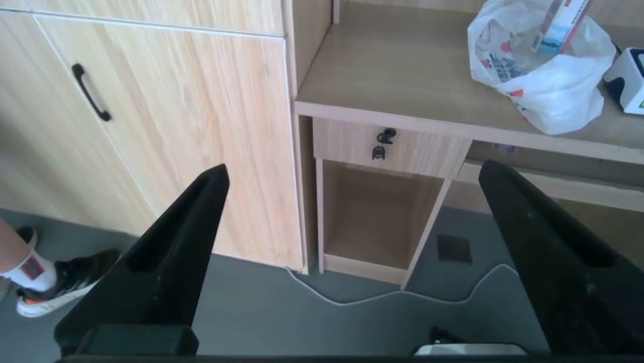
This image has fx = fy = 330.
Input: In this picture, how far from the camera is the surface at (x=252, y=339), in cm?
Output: Somewhere near 96.5 centimetres.
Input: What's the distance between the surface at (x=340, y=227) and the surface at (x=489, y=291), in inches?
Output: Roughly 20.1 inches.
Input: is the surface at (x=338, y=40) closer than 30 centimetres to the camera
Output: No
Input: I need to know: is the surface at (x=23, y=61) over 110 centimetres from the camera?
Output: No
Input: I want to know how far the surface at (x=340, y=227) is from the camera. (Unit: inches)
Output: That's 41.6 inches.
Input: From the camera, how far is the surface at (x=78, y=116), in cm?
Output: I'd estimate 71.2 centimetres.
